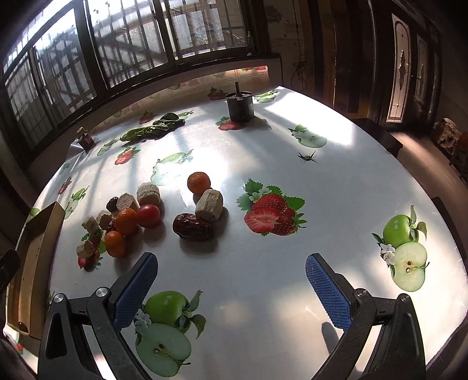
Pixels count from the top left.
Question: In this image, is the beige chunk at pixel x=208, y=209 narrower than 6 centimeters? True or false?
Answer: True

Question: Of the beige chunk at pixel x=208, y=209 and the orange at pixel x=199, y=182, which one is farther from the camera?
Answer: The orange

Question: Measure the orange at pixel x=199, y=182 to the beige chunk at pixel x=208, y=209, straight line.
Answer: Roughly 0.048 meters

